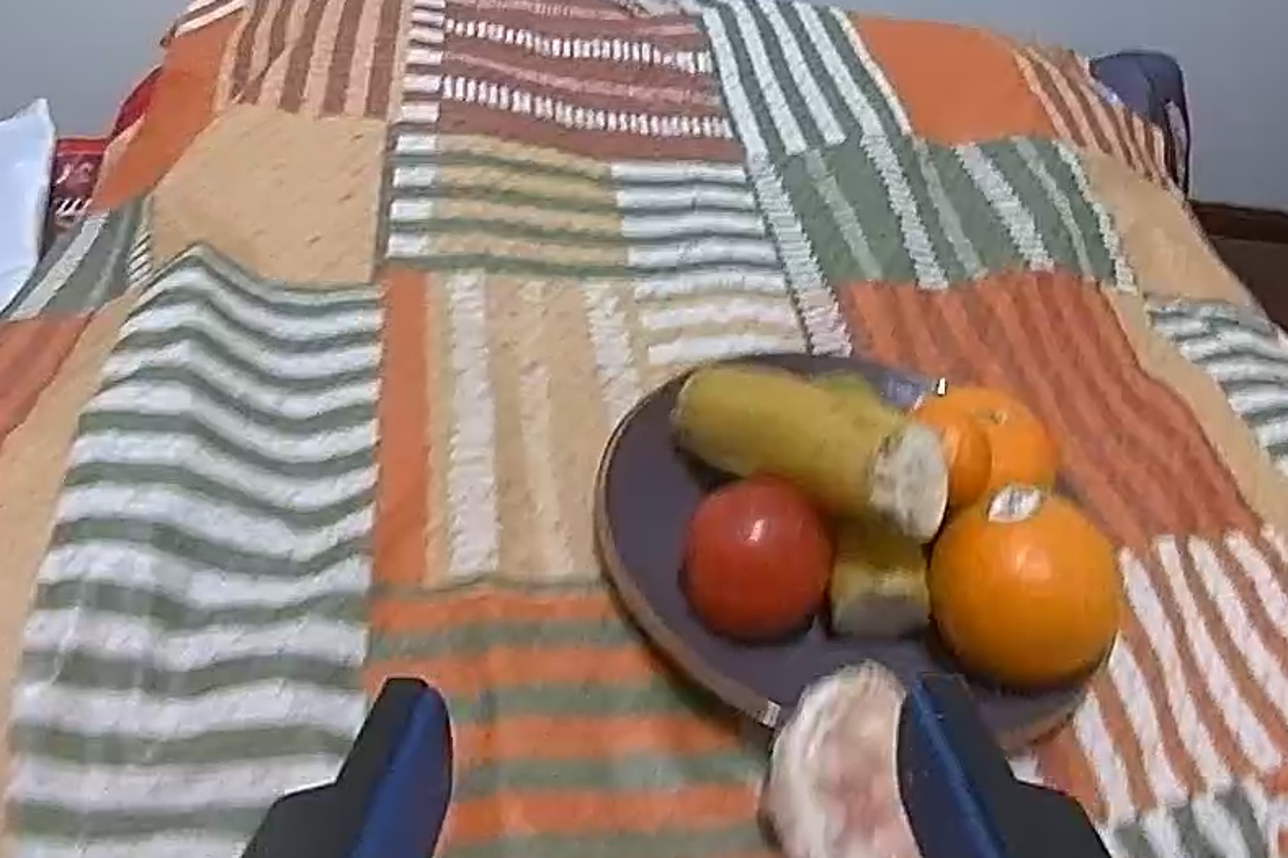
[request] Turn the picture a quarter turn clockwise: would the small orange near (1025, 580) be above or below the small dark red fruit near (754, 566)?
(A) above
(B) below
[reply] (B)
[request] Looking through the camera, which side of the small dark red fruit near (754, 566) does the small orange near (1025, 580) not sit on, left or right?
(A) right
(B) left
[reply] (B)
